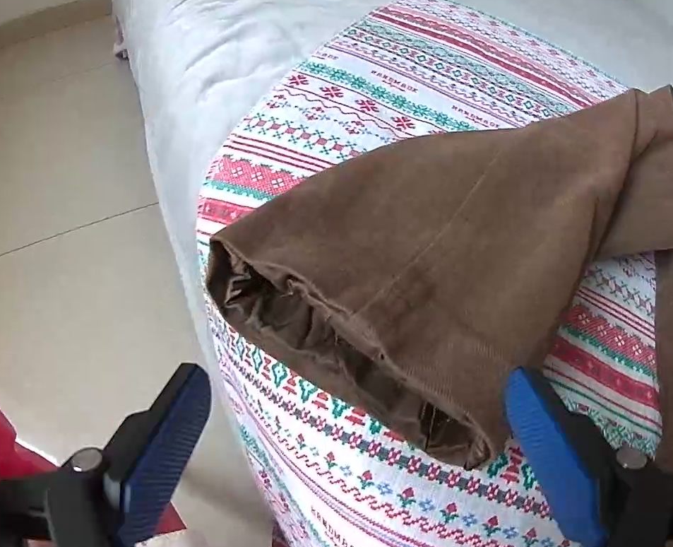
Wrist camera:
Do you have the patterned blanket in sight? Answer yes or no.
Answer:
yes
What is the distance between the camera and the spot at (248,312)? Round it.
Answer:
7 inches
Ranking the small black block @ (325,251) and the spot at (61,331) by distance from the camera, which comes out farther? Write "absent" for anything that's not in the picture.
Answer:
absent
